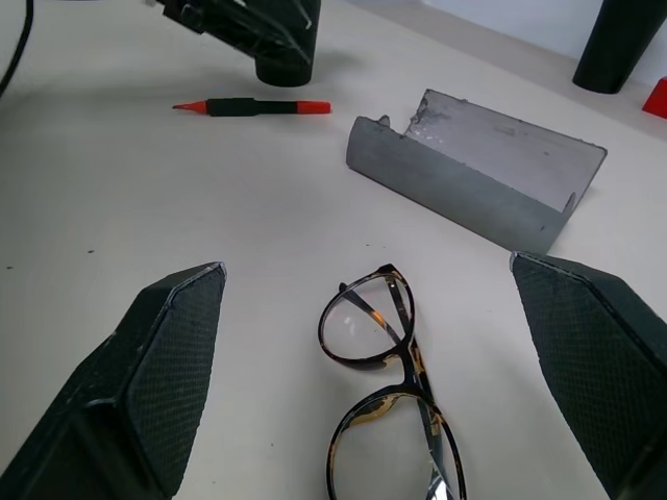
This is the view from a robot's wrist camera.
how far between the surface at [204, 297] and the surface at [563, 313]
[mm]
72mm
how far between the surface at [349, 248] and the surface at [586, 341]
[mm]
178mm
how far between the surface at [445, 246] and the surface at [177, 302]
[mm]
210mm
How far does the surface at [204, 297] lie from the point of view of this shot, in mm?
87mm
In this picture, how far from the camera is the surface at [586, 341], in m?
0.073m
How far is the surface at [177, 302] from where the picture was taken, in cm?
7.3cm
